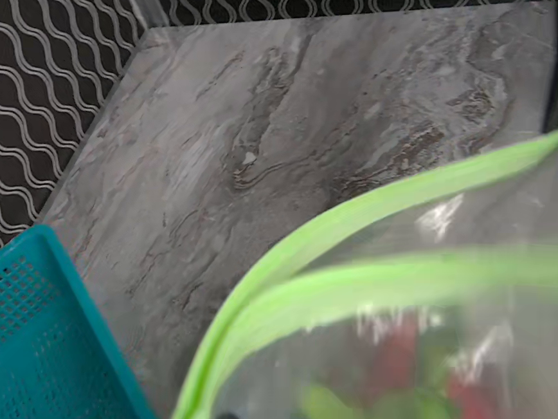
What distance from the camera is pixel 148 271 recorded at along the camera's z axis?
1.828 feet

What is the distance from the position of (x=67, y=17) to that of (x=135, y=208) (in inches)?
13.71

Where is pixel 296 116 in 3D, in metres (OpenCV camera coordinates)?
(0.022, -0.132, 0.653)

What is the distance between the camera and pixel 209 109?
0.70 metres

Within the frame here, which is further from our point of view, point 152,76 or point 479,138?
point 152,76

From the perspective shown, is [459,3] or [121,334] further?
[459,3]

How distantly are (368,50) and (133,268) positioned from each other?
1.553 feet

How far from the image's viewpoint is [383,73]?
0.66 metres

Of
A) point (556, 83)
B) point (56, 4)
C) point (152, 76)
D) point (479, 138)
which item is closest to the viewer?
point (556, 83)

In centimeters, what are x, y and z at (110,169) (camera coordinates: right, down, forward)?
(-27.8, -6.2, 67.2)

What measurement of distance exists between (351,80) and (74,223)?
0.47 meters

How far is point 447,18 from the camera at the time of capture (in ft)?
2.29

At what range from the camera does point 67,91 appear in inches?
27.75

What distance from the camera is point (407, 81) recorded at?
0.64 m

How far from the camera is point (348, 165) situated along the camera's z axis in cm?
58.5

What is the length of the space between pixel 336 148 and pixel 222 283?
0.23m

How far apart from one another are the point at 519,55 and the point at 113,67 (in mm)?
673

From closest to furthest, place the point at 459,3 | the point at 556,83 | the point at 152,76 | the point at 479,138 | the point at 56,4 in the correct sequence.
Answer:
the point at 556,83 < the point at 479,138 < the point at 56,4 < the point at 459,3 < the point at 152,76

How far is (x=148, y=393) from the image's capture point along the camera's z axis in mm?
470

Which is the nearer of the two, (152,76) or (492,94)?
(492,94)

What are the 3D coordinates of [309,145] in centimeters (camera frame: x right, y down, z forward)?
(3.8, -8.5, 61.8)

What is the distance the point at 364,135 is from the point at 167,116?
0.33 metres

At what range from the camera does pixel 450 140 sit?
57.3 centimetres
